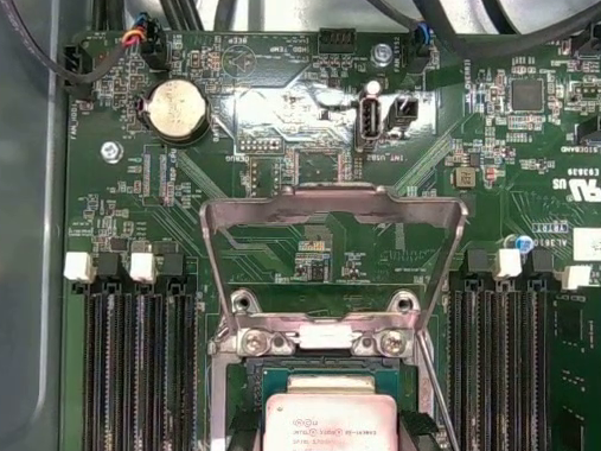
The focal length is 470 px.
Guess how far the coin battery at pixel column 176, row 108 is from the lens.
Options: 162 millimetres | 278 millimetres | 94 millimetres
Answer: 162 millimetres
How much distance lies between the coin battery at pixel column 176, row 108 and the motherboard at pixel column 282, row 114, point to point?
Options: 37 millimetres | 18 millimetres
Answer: 37 millimetres
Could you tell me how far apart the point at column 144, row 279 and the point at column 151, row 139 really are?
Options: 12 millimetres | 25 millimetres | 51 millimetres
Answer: 51 millimetres
